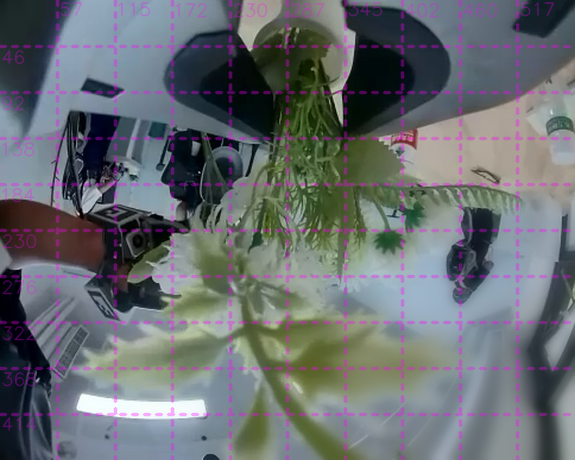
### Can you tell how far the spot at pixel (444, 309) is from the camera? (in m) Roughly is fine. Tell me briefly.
Approximately 1.9 m.

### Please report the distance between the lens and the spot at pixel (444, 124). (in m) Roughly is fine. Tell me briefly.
Looks like 0.3 m.

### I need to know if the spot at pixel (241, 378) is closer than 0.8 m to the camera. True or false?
false

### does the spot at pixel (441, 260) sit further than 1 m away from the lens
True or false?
true

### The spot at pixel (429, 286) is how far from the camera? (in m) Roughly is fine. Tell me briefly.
About 2.2 m.

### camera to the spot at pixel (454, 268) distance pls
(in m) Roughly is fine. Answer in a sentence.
The camera is 1.5 m from the spot at pixel (454, 268).

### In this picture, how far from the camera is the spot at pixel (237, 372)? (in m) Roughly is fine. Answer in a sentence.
It's about 2.2 m away.

